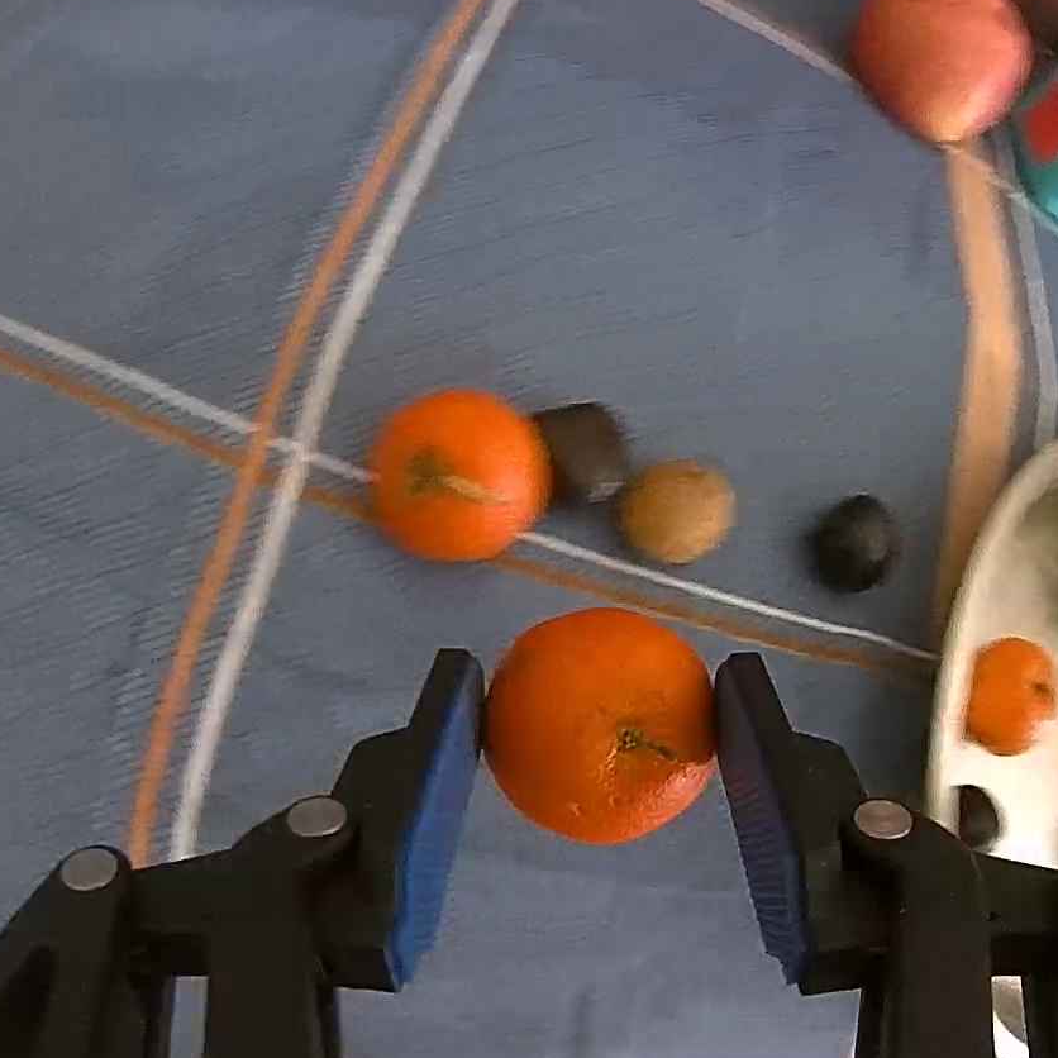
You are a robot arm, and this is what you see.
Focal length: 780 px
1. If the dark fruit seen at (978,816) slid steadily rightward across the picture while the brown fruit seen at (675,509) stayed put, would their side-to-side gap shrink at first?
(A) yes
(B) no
B
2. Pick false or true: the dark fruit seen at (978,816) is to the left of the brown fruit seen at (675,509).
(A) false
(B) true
A
